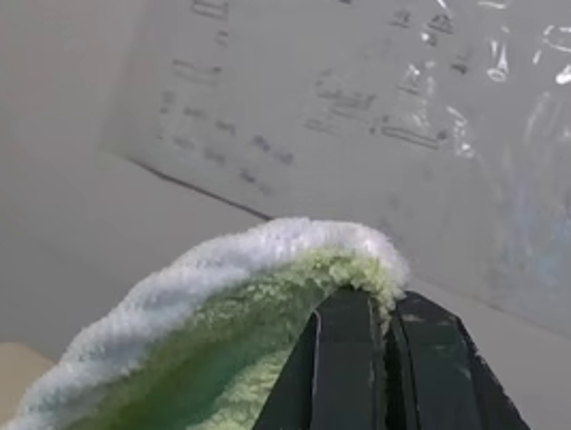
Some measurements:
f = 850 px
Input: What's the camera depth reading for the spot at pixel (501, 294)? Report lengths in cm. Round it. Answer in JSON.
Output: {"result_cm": 107}
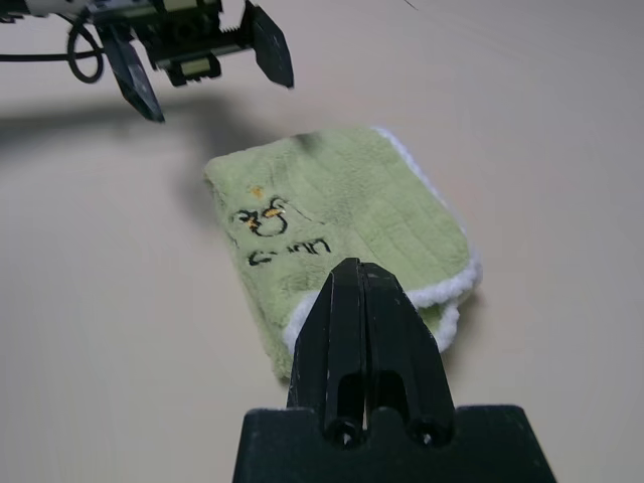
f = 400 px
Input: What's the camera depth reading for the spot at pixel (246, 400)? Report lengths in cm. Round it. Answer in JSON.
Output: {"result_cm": 21}
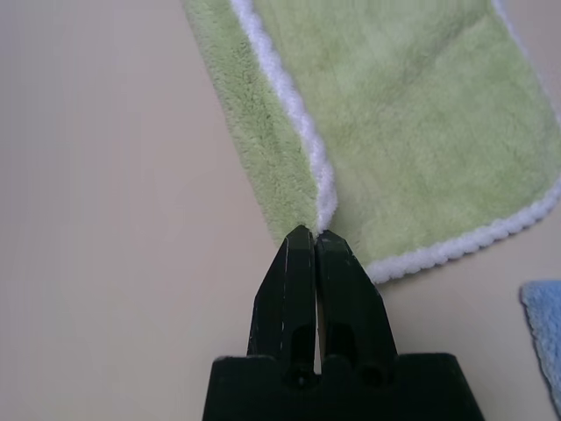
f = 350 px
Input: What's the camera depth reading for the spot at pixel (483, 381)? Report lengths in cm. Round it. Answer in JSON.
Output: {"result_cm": 18}
